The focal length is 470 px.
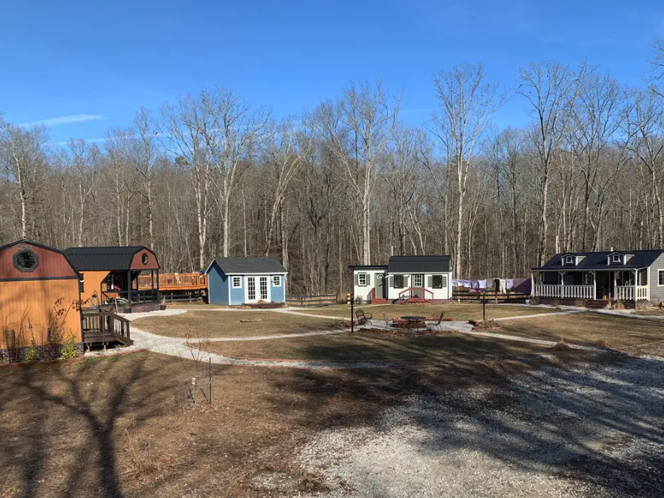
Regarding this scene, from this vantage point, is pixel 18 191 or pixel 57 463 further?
pixel 18 191

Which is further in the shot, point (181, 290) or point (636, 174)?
point (636, 174)

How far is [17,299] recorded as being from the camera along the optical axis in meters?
13.3

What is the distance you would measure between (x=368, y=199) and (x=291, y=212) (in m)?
12.2

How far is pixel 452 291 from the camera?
36062mm

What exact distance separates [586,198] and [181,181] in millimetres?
41387

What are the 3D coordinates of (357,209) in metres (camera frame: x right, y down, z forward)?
(2.57, -4.07, 47.97)

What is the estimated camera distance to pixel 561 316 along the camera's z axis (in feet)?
78.8

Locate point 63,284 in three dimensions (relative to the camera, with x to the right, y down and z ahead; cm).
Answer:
(-796, 105, 1395)

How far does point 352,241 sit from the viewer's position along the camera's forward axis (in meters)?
51.7

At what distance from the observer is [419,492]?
5738 mm

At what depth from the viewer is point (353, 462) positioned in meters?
6.64

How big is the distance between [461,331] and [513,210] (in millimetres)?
31964

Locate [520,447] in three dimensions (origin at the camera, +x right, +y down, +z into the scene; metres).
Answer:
(2.86, 3.01, 7.12)

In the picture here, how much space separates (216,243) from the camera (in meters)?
51.4

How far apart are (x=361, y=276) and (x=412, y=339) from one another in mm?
18025

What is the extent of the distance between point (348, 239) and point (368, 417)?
44362mm

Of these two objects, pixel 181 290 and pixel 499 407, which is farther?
pixel 181 290

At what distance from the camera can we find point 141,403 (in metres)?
9.43

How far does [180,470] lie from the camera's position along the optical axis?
638 cm

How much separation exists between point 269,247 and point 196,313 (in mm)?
16123

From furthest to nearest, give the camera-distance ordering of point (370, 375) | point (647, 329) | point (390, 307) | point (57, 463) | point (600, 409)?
point (390, 307) > point (647, 329) > point (370, 375) > point (600, 409) > point (57, 463)

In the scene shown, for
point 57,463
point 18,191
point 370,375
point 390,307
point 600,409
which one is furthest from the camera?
point 18,191
